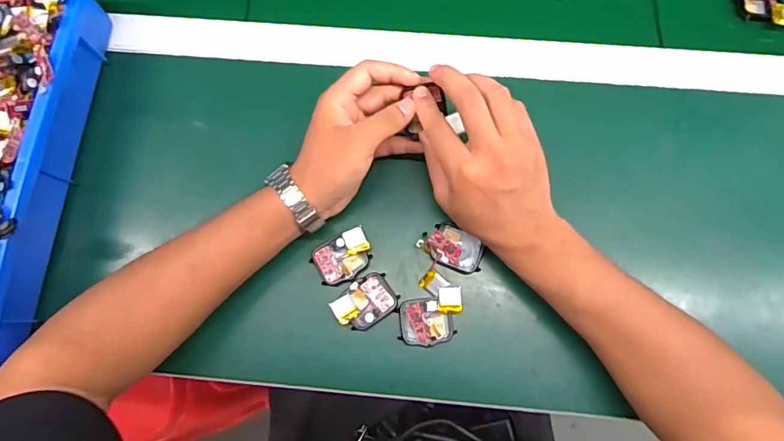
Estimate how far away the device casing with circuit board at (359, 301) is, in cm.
38.3
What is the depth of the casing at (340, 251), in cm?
39.0
